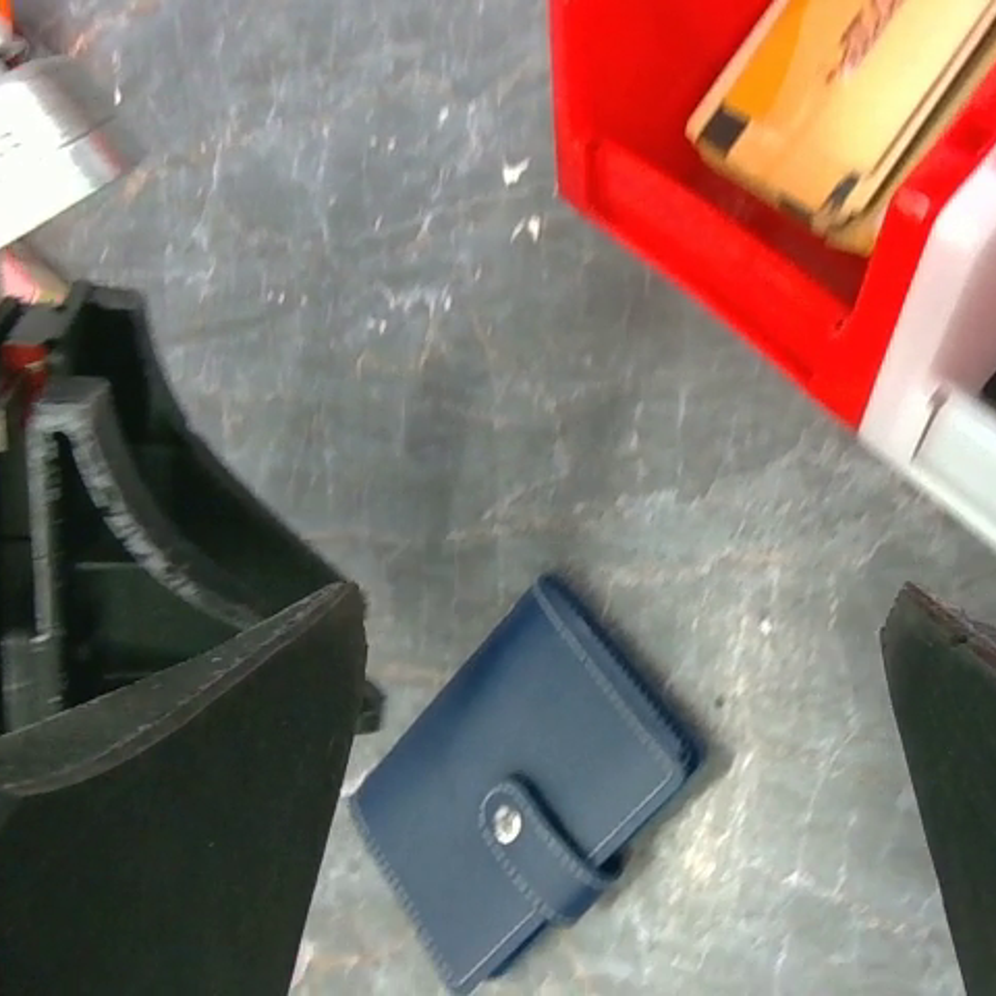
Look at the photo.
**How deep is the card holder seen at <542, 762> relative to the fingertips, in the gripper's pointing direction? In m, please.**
0.024

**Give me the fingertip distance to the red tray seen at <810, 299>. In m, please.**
0.100

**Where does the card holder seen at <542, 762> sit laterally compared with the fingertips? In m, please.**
left by 0.025

